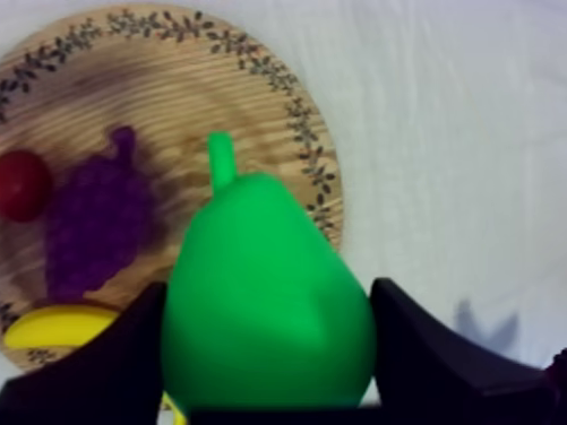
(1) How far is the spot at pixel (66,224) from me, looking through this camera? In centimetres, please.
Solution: ~26.2 centimetres
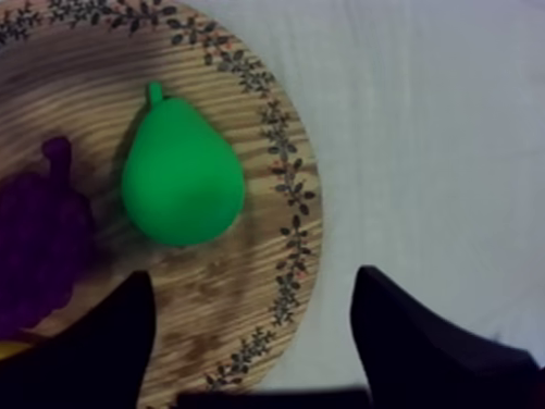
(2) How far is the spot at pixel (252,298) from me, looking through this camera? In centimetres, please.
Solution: ~29.6 centimetres
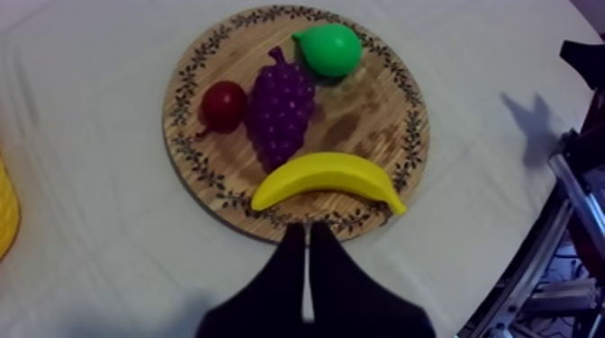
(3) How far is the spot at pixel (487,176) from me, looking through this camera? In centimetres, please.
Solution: ~43.1 centimetres
